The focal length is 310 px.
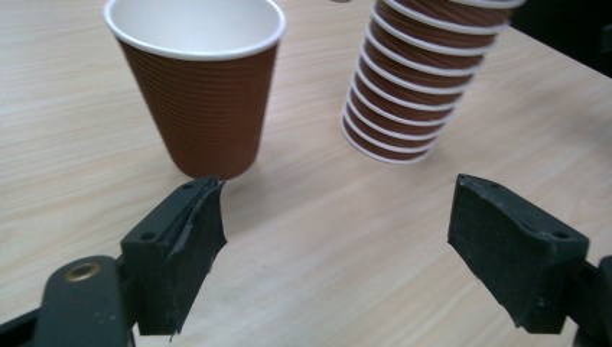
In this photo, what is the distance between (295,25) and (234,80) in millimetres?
305

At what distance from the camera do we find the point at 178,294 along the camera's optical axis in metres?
0.068

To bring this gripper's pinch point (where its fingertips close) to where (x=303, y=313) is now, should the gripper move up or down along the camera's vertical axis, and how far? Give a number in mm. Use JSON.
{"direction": "down", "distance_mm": 72}

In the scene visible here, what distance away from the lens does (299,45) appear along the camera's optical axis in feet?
1.247

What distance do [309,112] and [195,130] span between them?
143 millimetres

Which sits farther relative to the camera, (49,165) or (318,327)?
(49,165)

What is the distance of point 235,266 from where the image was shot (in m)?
0.187

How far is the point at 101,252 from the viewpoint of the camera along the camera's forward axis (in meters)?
0.181

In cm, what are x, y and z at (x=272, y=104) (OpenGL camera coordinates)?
(-3.1, 6.4, -29.5)

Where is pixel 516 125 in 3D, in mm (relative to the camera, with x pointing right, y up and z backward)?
(229, 52, -335)

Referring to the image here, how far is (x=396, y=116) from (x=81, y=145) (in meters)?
0.235

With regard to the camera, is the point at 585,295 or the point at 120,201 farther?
the point at 120,201

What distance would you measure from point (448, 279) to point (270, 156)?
0.504 feet

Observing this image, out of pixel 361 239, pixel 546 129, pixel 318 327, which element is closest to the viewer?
pixel 318 327

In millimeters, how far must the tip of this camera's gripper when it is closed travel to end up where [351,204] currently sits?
122

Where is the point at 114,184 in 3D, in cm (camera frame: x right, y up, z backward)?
(-13.0, -0.8, -21.2)

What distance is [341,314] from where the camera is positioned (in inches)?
7.00

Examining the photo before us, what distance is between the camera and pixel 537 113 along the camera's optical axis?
1.177 ft

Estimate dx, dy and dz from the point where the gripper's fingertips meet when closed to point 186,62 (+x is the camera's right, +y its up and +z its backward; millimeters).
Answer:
(-64, 56, -27)

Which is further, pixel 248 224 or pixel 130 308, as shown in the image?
pixel 248 224

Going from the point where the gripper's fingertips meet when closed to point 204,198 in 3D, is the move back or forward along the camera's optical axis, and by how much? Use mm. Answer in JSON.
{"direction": "back", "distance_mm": 28}

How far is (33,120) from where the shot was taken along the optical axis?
23.9cm

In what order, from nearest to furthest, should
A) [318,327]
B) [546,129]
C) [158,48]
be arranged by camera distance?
[158,48] < [318,327] < [546,129]

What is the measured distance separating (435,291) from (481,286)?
1.32 inches

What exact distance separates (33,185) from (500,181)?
0.355 m

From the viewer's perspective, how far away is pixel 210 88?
0.153 m

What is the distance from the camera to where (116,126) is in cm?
24.8
